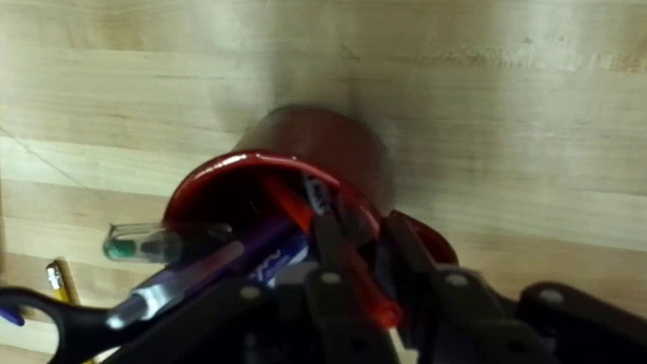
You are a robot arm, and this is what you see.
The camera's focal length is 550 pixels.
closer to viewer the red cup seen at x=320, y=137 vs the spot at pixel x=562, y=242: The red cup seen at x=320, y=137
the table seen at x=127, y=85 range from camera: 11 in
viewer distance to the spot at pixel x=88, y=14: 10 in
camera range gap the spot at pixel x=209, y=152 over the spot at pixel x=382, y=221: 4 in
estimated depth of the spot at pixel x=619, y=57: 9 in
